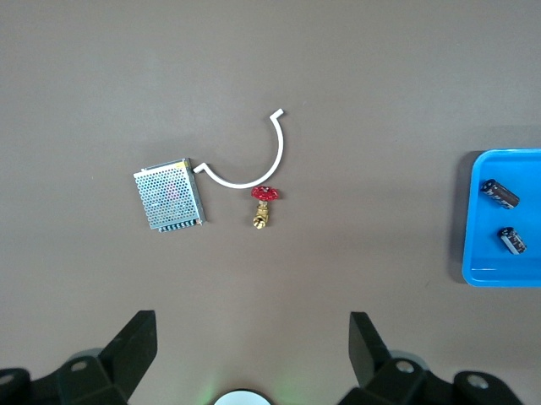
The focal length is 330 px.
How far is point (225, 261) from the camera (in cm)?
66.8
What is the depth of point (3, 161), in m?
0.642
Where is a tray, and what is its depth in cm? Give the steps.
Position in the image: (489, 266)
Edges: (501, 149), (501, 286)
Apparent size = 286 − 149 = 137 px
Physical size ≈ 26.2 cm
Distance from the camera = focal length × physical size / apparent size = 330 × 26.2 / 137 = 63.1 cm
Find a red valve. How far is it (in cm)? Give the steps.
Position in the image: (264, 193)
Edges: (251, 191), (278, 196)
Apparent size = √((278 − 251)² + (196 − 191)²) = 27 px
Physical size ≈ 5.0 cm
Distance from the camera = focal length × physical size / apparent size = 330 × 5.0 / 27 = 61.1 cm
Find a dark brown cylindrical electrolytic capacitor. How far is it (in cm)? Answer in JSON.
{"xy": [491, 187], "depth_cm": 59.8}
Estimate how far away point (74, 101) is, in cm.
61.6
